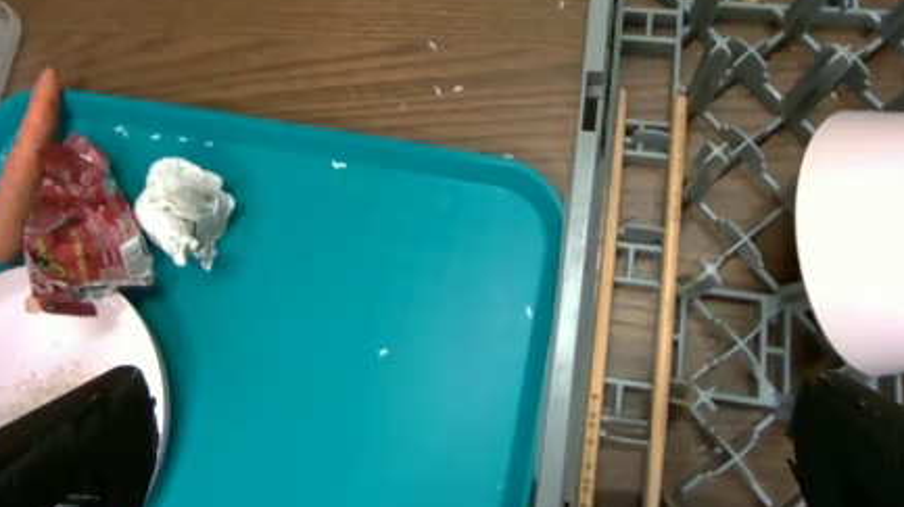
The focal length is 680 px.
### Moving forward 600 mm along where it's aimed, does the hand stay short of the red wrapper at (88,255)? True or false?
False

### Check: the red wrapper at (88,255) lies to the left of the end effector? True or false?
True

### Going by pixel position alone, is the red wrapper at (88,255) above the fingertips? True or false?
True

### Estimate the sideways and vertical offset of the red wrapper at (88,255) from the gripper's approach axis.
Left by 235 mm, then down by 152 mm

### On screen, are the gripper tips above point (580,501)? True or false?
True

